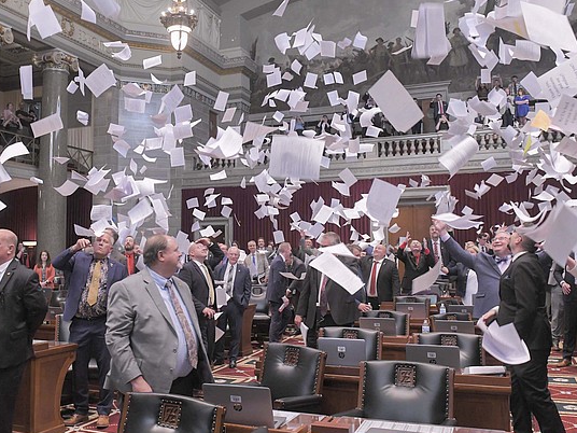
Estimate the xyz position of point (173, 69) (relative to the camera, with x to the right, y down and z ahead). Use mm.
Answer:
(-3116, -3992, 16735)

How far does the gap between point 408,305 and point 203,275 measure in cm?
217

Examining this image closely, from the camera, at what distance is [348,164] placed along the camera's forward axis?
16357 millimetres

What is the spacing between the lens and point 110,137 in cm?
1549

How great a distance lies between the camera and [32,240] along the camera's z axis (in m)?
18.3

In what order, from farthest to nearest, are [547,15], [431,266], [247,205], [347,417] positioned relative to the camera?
[247,205] → [431,266] → [347,417] → [547,15]

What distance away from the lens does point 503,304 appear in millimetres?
3996

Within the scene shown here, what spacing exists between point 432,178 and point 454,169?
41.0 feet

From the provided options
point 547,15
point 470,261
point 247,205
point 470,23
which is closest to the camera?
point 547,15

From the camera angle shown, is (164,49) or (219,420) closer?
(219,420)

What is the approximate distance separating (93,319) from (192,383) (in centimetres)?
203

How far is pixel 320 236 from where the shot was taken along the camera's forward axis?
5.68m

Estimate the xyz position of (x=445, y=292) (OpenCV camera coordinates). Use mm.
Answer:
(2634, 1277, 10791)

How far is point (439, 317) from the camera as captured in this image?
6.07 metres

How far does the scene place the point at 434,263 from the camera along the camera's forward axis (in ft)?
29.2

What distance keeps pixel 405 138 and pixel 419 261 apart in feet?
24.4

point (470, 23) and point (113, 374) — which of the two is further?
point (470, 23)

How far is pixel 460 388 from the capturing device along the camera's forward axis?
3648 mm

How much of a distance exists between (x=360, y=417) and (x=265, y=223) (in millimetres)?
14213

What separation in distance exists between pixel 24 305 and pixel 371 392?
213cm

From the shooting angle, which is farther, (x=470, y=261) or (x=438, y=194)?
(x=438, y=194)

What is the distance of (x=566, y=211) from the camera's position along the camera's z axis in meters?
1.90

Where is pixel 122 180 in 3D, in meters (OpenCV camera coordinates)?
(-1.84, -0.40, 6.81)
